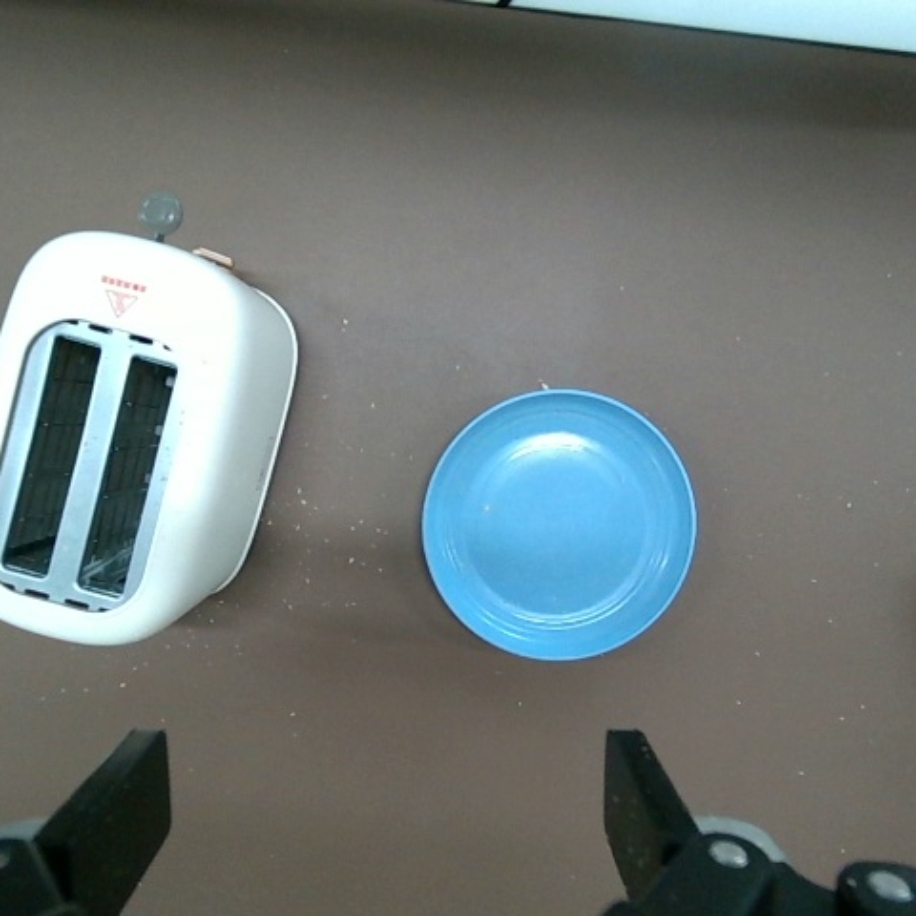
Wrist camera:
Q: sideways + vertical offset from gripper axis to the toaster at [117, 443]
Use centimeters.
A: 16.4cm to the left, 5.3cm up.
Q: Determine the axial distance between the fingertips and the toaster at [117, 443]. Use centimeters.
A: About 24.4cm.
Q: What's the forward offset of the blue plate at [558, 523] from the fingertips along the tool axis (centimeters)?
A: About 38.9cm.
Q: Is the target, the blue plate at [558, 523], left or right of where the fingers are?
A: Right.
